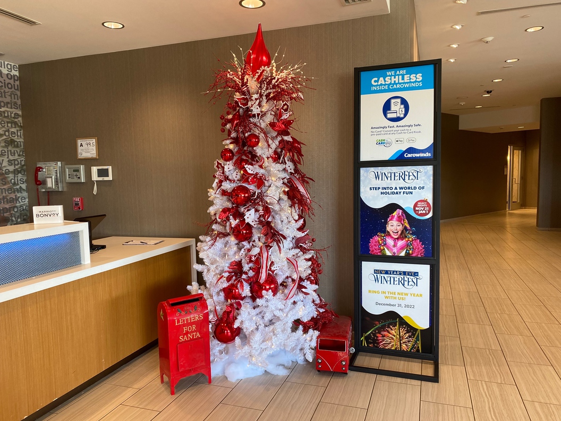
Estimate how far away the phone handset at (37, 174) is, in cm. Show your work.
Opposite edges: (39, 166), (37, 186)
Physical span: about 22.1 cm
Apparent span = sqrt((39 - 37)^2 + (186 - 166)^2) = 20 px
Focal length: about 400 px
Depth = focal length * physical span / apparent span = 400 * 22.1 / 20 = 442.0 cm
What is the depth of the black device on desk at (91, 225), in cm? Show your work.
Opposite edges: (91, 215), (91, 253)
Physical span: about 31.3 cm
Apparent span = 253 - 215 = 38 px
Depth = focal length * physical span / apparent span = 400 * 31.3 / 38 = 329.5 cm
